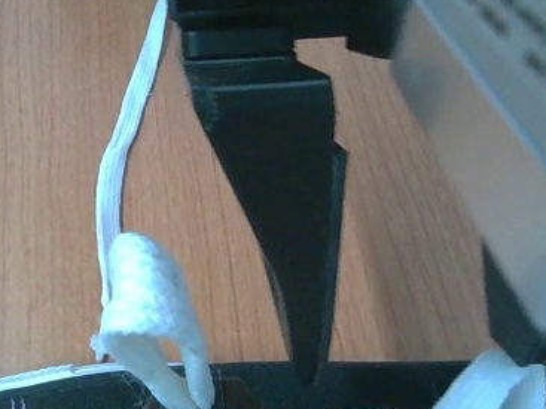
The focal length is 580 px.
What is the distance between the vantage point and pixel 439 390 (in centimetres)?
17.4

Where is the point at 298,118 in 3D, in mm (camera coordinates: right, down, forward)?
(3, -13, 86)

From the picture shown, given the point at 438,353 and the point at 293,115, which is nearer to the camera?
the point at 293,115

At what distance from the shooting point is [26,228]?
0.703 ft

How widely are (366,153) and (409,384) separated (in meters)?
0.11

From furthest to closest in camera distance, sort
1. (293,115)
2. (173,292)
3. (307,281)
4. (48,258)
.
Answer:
(48,258), (307,281), (293,115), (173,292)

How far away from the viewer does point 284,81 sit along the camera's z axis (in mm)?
84

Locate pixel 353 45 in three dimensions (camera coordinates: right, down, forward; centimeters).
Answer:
(1.3, -2.7, 10.0)

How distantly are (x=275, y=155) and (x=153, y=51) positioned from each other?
0.636ft

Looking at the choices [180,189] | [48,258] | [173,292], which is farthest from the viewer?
[180,189]

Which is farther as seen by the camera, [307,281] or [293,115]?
[307,281]

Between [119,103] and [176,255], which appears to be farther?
[119,103]

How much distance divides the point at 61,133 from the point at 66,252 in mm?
56

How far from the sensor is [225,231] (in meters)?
0.23

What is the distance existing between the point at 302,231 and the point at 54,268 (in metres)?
0.14

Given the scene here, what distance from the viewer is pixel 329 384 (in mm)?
173

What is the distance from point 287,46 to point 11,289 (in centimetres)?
15.3

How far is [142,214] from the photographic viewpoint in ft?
0.74

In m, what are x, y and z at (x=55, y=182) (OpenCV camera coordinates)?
(-0.087, -0.009, 0.226)

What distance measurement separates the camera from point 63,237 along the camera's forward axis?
215 millimetres

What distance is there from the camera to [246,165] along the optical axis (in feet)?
0.29

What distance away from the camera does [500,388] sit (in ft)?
0.45
